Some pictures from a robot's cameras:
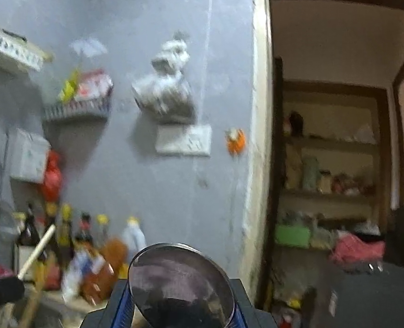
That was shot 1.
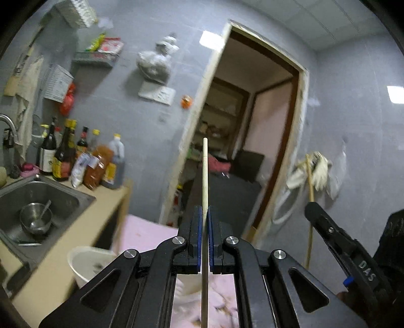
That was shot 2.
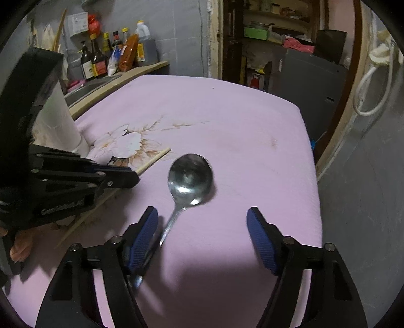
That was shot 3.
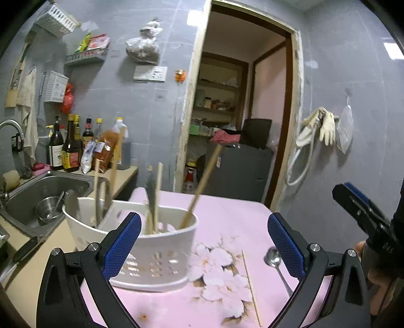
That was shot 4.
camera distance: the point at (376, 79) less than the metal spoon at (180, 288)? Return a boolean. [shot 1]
false

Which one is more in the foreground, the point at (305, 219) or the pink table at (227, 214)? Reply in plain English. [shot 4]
It looks like the pink table at (227, 214) is nearer.

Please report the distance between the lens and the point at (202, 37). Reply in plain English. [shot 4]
Roughly 0.65 m.

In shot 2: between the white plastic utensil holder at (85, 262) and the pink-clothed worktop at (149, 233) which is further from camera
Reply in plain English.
The pink-clothed worktop is the more distant one.

